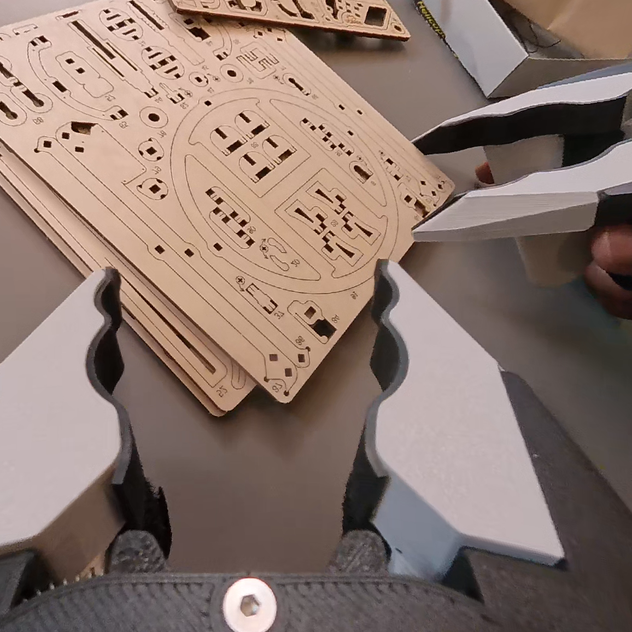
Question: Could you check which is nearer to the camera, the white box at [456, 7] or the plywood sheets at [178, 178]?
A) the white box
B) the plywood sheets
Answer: B

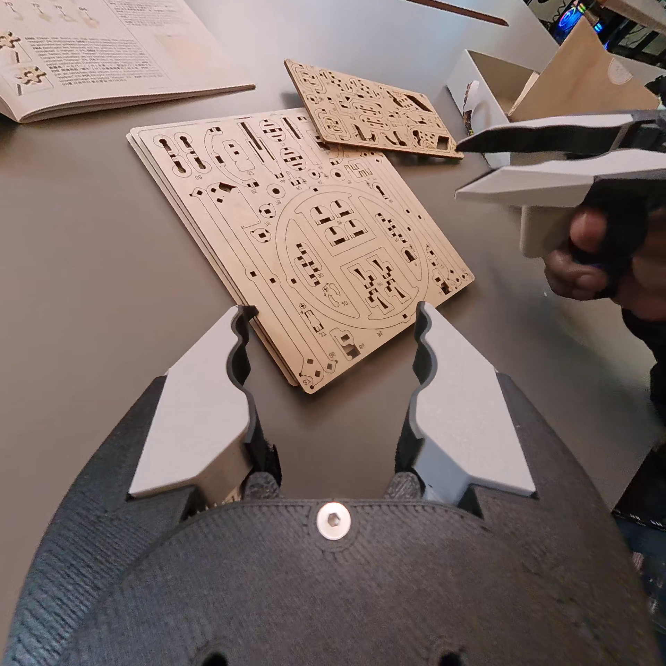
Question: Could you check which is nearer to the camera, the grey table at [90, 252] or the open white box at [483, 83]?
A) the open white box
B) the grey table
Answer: B

